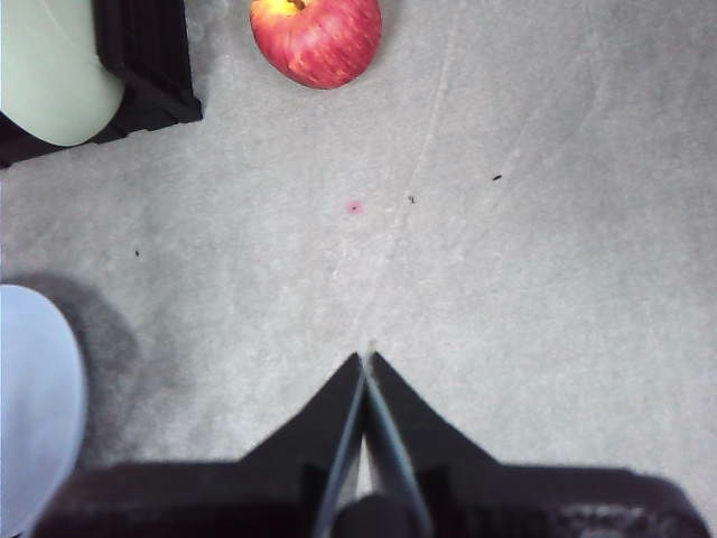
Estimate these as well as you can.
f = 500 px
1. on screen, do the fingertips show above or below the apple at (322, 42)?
In the picture, the fingertips are below the apple at (322, 42).
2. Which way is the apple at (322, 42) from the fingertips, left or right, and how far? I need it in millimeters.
For the apple at (322, 42): 24 mm to the left.
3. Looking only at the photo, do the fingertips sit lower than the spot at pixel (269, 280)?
Yes.
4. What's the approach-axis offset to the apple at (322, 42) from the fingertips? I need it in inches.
About 7.2 in, forward only.
